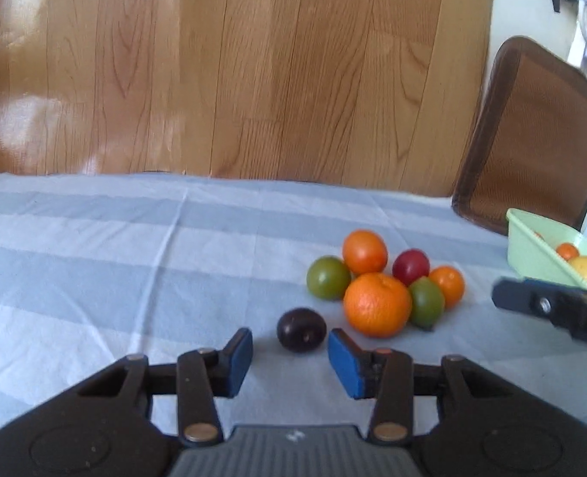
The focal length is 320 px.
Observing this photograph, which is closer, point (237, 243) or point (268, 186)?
point (237, 243)

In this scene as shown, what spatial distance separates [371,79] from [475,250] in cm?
24.7

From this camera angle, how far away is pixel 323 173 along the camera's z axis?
43.5 centimetres

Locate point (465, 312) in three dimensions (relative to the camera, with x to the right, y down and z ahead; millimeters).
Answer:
(132, 55, 216)

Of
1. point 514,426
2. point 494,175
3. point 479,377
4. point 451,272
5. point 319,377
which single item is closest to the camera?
point 514,426

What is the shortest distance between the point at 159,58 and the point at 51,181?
0.21m

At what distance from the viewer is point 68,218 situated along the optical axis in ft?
0.82

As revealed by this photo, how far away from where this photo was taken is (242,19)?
0.32 m

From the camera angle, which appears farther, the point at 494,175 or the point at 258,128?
the point at 494,175

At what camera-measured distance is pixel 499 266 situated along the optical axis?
295 mm

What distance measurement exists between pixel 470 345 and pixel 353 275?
96mm

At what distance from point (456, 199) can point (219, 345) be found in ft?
1.42

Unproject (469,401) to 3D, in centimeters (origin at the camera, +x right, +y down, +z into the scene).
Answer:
(4.3, 3.9, 6.2)

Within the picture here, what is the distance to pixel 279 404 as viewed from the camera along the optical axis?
0.449ft

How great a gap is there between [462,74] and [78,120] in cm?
53.9

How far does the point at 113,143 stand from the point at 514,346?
0.50 metres

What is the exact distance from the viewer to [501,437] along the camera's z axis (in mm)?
47

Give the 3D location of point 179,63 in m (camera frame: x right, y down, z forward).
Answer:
(-0.143, -0.224, 0.344)

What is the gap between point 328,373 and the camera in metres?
0.16

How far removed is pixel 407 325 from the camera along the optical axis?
0.20 metres

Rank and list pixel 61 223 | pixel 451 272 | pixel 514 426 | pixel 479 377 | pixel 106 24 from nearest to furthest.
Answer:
pixel 514 426, pixel 479 377, pixel 451 272, pixel 61 223, pixel 106 24

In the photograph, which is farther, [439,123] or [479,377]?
[439,123]

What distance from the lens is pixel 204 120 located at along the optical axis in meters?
0.39
